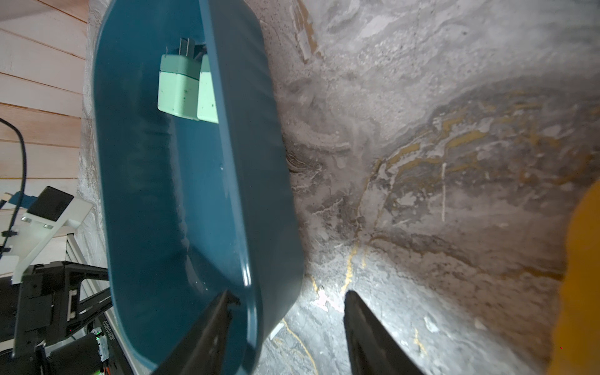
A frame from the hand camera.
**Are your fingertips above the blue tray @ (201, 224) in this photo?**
no

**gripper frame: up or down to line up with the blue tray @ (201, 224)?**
down

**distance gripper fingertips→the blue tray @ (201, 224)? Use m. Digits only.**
0.138

